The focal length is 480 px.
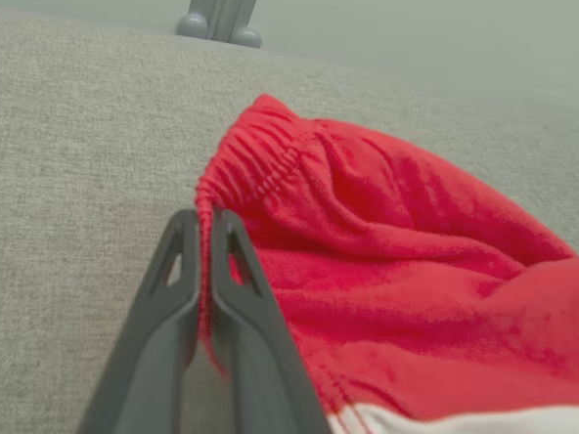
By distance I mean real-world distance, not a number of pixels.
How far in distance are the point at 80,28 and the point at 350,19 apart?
1.477 feet

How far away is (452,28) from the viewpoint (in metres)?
0.675

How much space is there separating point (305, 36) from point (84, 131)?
49.8 cm

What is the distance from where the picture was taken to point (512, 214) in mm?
184

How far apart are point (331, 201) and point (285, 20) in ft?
1.676

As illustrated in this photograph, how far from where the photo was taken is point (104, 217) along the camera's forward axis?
159 mm

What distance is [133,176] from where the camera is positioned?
17.7 cm

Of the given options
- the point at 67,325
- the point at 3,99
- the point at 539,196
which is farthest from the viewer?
the point at 539,196

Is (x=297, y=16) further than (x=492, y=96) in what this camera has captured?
Yes

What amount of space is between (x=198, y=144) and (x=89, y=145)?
47 mm

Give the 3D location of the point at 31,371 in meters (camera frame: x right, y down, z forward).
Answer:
(-0.068, 0.042, 0.118)

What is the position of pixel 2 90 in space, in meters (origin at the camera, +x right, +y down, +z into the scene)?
(-0.122, -0.055, 0.184)

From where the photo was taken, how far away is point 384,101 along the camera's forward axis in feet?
0.992

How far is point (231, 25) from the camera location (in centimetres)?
58.9

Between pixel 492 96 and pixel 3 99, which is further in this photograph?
pixel 492 96

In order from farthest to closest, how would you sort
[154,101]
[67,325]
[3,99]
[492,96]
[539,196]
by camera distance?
[492,96] → [539,196] → [154,101] → [3,99] → [67,325]

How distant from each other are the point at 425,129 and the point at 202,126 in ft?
0.453

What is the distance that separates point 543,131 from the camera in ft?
1.178

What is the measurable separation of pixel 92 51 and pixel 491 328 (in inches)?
8.42

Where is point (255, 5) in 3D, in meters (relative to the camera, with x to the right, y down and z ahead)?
(-0.040, -0.260, 0.577)

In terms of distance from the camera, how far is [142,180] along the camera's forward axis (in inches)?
6.99

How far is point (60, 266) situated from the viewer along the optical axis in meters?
0.141

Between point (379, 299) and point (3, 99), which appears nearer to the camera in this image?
point (379, 299)
